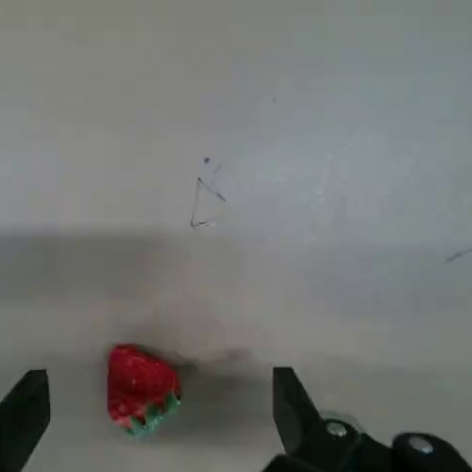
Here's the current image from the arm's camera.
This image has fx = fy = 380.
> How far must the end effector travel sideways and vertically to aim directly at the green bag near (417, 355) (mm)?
Not visible
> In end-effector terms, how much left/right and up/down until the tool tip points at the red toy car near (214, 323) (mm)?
Not visible
> Is the strawberry near (142, 386) left or right of the gripper, and by how much (mm)?
Left: 9 millimetres
